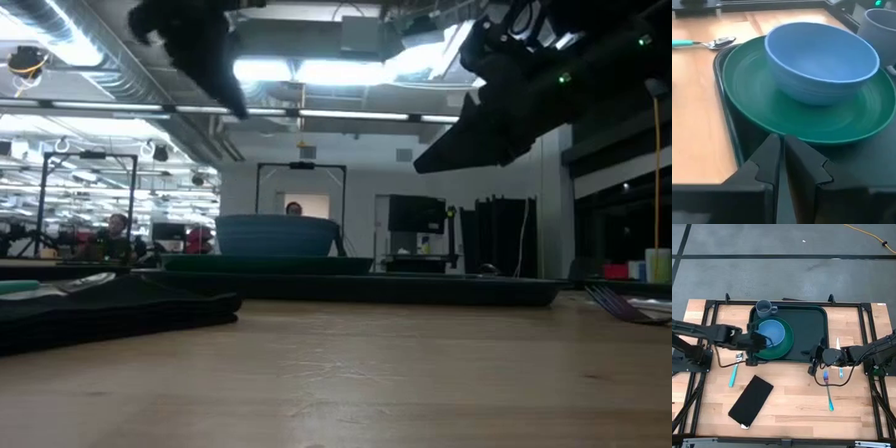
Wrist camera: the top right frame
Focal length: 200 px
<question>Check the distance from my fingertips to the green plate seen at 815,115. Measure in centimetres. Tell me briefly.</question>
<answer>The distance separating the green plate seen at 815,115 from the fingertips is 19.1cm.</answer>
